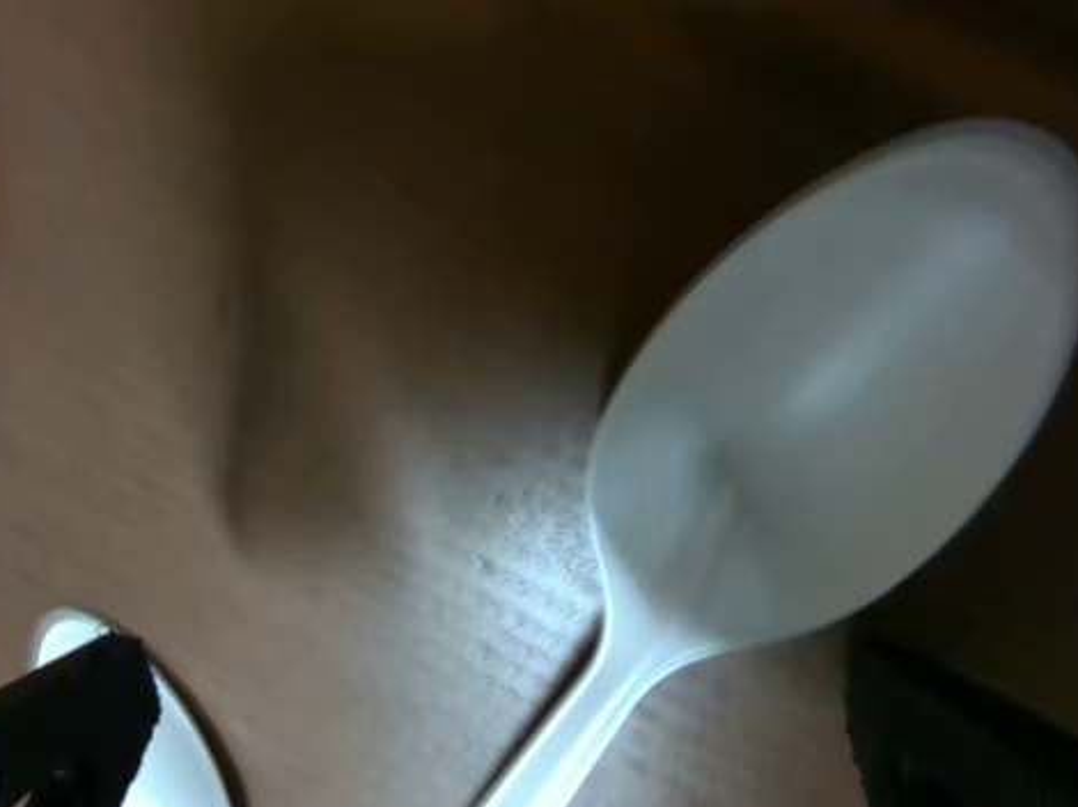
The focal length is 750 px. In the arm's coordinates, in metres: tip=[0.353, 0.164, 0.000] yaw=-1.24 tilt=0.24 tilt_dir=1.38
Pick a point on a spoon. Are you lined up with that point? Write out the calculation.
Spoon: pixel (836, 393)
Going straight down, the gripper lands at: (503, 623)
Gap right in the picture ≈ 0.038 m
Gap up in the picture ≈ 0.038 m
Picture right, in the arm's axes = (cos(yaw), sin(yaw)) = (cos(-1.24), sin(-1.24)) = (0.325, -0.946)
Picture up, in the arm's axes = (-sin(yaw), cos(yaw)) = (0.946, 0.325)
Move = gap right × picture right + gap up × picture up = 0.038 × (0.325, -0.946) + 0.038 × (0.946, 0.325) = (0.048, -0.024) m
Goal = tip + move = (0.353, 0.164) + (0.048, -0.024) = (0.401, 0.140) m
Length of the move = √(0.048² + (-0.024)²) = 0.054 m
Lined up (within 0.02 m)? 0.054 ≥ 0.02, so no
